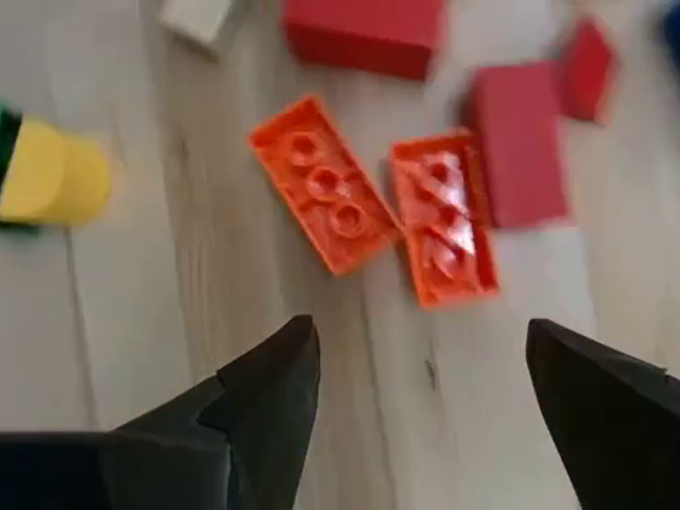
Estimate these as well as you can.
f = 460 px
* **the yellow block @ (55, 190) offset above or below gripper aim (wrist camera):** 0.020 m up
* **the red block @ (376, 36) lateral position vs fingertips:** 0.015 m to the left
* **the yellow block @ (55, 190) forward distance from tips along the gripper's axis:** 0.072 m
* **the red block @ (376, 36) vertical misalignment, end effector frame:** 0.073 m up
